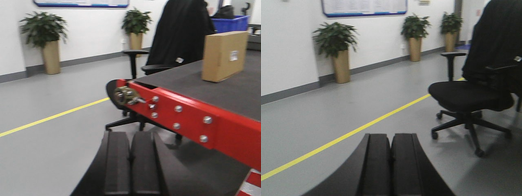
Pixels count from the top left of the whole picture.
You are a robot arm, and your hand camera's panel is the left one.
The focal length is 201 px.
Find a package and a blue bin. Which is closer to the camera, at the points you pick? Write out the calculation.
Package: at (224, 54), depth ≈ 72.2 cm
Blue bin: at (230, 22), depth ≈ 218.4 cm
Comparison: 72.2 < 218.4
Closer: package
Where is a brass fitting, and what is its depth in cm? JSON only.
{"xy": [124, 94], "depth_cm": 72.0}
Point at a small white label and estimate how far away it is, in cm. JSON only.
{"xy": [234, 55], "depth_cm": 76.1}
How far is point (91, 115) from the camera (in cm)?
213.1
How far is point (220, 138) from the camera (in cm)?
49.6
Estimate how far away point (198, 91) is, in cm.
67.2
